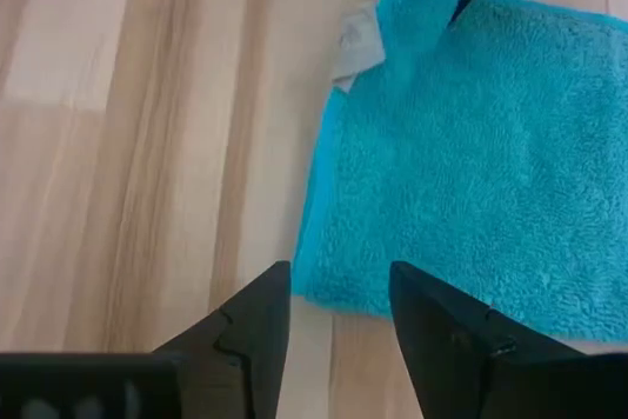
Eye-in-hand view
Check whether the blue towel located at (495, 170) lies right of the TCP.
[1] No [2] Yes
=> [2]
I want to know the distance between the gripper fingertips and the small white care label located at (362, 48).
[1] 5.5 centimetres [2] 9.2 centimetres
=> [2]
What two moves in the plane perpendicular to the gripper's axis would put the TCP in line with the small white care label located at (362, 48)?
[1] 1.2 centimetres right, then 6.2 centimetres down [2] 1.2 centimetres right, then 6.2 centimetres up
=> [2]
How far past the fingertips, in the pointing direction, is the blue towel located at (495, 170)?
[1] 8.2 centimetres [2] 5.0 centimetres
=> [2]
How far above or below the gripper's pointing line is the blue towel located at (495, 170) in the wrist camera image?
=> 1.8 centimetres up
